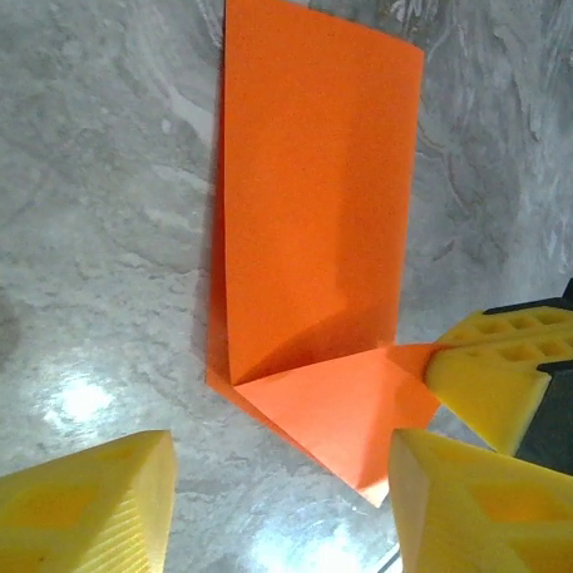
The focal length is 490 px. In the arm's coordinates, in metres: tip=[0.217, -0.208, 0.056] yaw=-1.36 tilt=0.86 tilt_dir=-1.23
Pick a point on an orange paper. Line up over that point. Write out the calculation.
Orange paper: pixel (321, 90)
Where the gripper would land: (140, 373)
Error right in the image ≈ 0.066 m
Error up in the image ≈ 0.066 m
Image right, in the arm's axes = (cos(yaw), sin(yaw)) = (cos(-1.36), sin(-1.36)) = (0.209, -0.978)
Image up, in the arm's axes = (-sin(yaw), cos(yaw)) = (0.978, 0.209)
Move = error right × image right + error up × image up = 0.066 × (0.209, -0.978) + 0.066 × (0.978, 0.209) = (0.078, -0.051) m
Goal = tip + move = (0.217, -0.208) + (0.078, -0.051) = (0.295, -0.259) m
Length of the move = √(0.078² + (-0.051)²) = 0.093 m
Lined up before the move (within 0.02 m)? 0.093 ≥ 0.02, so no
